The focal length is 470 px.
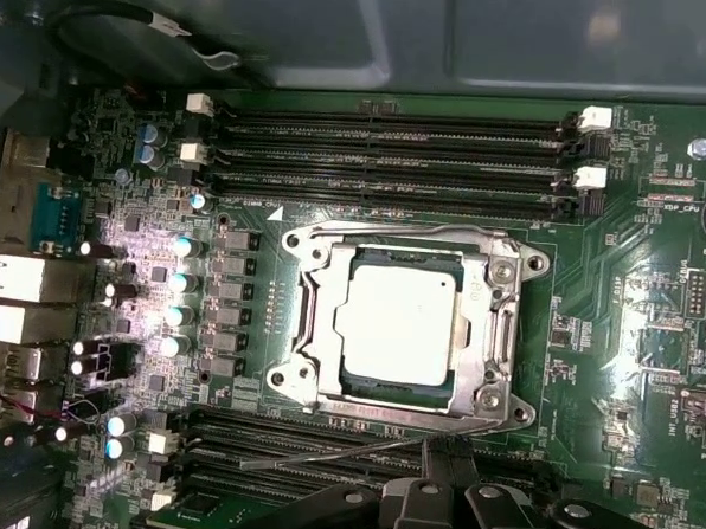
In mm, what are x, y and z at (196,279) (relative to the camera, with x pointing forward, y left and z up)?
(196, 66, -6)

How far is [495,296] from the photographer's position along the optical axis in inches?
6.75

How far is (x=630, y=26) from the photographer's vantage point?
131mm

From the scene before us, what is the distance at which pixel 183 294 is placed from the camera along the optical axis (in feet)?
0.648

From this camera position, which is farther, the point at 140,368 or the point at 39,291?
the point at 140,368

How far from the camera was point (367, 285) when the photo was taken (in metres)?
0.176

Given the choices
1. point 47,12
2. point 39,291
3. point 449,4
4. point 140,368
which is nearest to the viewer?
point 449,4

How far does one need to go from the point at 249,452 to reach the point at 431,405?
75 mm

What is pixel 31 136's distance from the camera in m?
0.195

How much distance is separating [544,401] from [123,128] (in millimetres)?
209

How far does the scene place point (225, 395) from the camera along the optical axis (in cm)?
19.1

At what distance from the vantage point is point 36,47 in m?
0.164

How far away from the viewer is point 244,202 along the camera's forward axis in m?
0.195

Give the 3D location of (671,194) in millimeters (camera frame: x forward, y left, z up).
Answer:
(166, -113, 25)

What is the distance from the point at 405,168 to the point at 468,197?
2.6 centimetres

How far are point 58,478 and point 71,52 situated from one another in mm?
177

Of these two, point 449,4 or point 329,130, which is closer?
point 449,4
